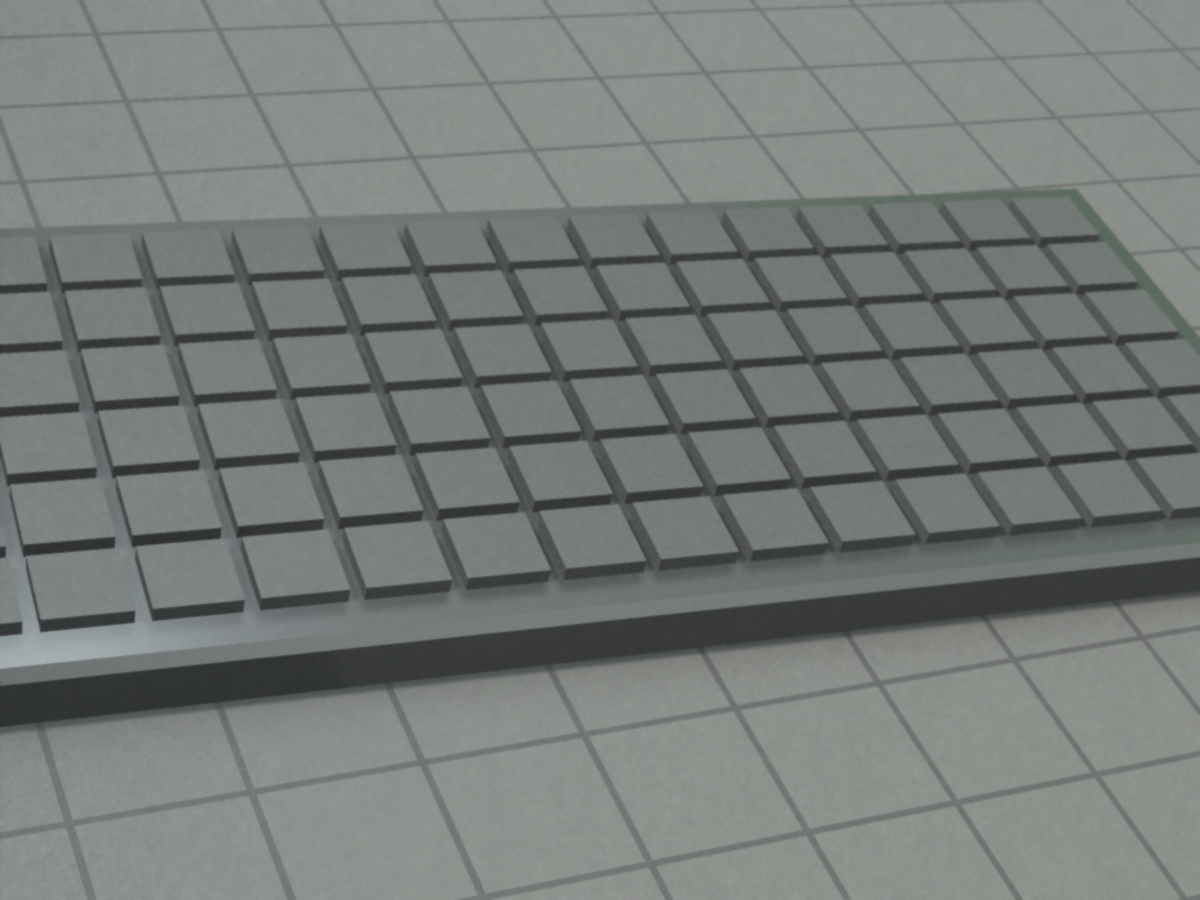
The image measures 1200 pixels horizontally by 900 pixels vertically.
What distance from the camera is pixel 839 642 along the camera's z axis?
1.486 ft

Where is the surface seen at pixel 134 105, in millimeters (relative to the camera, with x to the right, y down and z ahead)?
(-110, -82, 554)

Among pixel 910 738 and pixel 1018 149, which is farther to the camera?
pixel 1018 149

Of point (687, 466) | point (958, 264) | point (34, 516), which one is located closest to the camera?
point (34, 516)

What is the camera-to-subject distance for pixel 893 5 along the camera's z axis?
667 millimetres

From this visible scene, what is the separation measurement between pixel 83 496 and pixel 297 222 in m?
0.105

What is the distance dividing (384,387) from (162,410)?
4.5 cm

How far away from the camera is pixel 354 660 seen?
1.353ft

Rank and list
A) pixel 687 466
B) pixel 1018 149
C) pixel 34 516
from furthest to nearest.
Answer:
1. pixel 1018 149
2. pixel 687 466
3. pixel 34 516

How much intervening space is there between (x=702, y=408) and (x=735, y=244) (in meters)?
0.068

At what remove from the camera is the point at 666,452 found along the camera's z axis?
1.513ft

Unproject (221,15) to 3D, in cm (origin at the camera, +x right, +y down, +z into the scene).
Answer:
(-9.6, -11.0, 59.3)

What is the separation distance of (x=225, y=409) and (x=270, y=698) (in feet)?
0.205

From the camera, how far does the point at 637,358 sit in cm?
48.9

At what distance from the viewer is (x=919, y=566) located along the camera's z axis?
0.453 meters

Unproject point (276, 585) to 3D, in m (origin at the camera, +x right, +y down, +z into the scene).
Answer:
(-0.057, 0.024, 0.411)

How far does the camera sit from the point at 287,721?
1.346ft

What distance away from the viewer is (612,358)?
18.98 inches

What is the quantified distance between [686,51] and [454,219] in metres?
0.133

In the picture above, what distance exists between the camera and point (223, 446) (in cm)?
43.8

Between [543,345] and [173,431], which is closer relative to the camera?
[173,431]

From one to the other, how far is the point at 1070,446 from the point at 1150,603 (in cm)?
3.6

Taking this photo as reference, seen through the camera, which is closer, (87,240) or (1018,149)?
(87,240)
